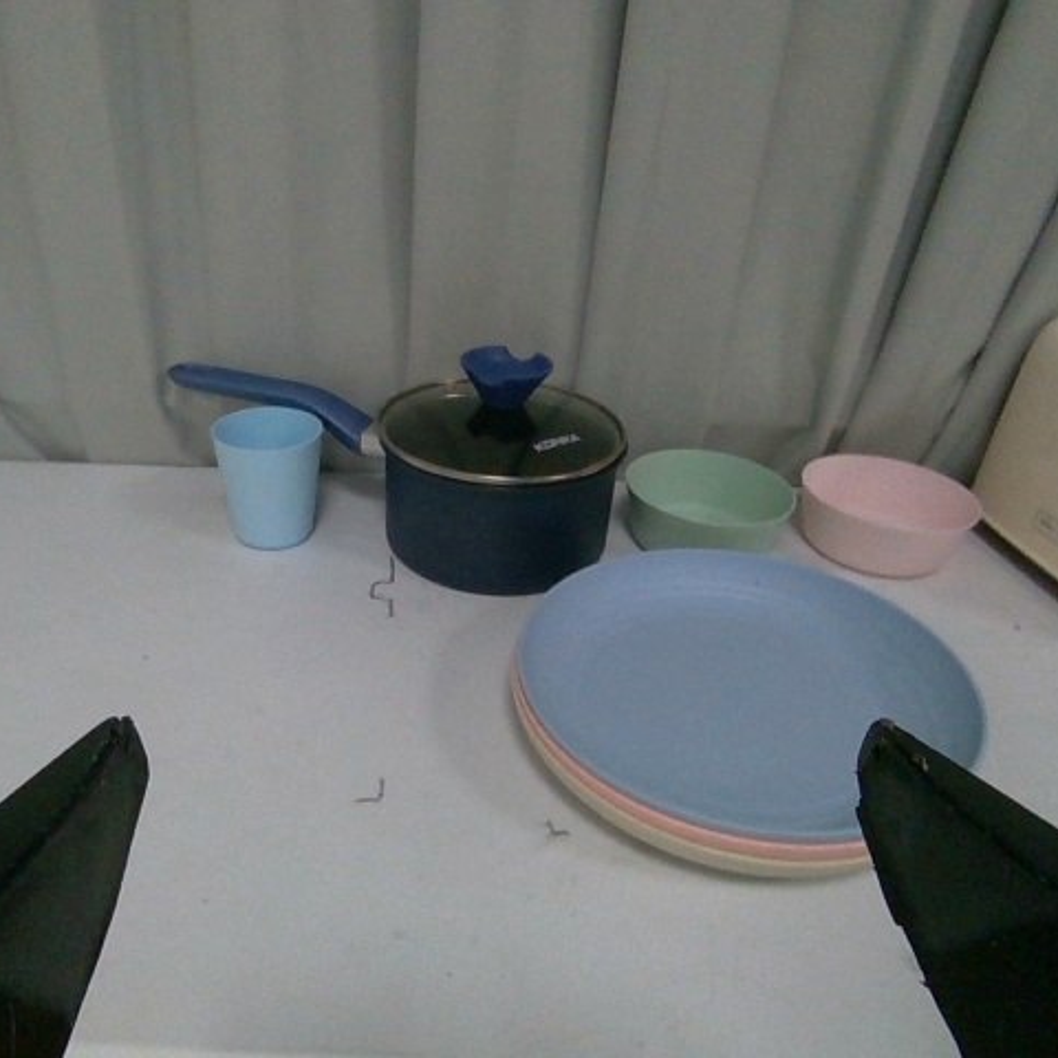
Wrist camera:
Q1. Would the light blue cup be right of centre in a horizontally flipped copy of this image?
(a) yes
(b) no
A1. a

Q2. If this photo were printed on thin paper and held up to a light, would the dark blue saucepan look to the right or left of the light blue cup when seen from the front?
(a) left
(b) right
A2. b

